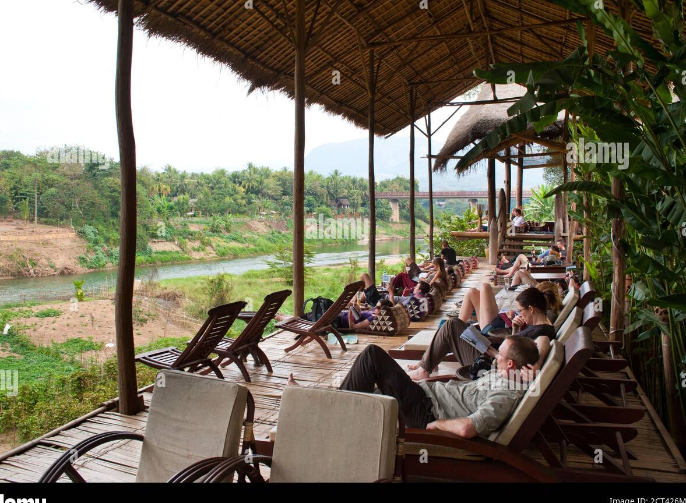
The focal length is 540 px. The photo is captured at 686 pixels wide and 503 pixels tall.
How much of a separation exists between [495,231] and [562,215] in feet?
9.37

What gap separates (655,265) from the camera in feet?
8.51

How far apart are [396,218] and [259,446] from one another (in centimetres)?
3671

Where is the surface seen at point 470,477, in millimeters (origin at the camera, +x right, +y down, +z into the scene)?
(576, 1022, 2440)

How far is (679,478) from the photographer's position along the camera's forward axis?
9.20 ft

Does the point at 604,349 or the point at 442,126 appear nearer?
the point at 604,349

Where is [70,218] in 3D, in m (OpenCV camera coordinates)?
(-11.09, -1.36, 21.91)

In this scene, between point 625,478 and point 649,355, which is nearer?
point 625,478

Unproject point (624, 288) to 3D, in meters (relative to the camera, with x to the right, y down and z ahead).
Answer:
(2.25, 0.30, 4.34)

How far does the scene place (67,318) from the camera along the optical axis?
15540 millimetres

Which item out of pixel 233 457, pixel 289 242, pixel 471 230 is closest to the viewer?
pixel 233 457

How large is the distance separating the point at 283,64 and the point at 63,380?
6423 mm

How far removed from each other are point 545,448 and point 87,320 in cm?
1556

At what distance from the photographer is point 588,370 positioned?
408cm

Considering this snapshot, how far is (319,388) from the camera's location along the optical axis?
6.96 feet

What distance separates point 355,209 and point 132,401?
34489 millimetres

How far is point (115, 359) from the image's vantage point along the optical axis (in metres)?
12.2

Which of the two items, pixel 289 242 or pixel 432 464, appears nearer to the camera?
pixel 432 464

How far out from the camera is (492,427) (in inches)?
98.5

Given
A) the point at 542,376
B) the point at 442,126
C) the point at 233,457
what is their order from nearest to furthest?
1. the point at 233,457
2. the point at 542,376
3. the point at 442,126

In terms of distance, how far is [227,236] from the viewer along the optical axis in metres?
28.0

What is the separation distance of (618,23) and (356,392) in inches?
69.7

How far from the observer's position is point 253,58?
8.00 m
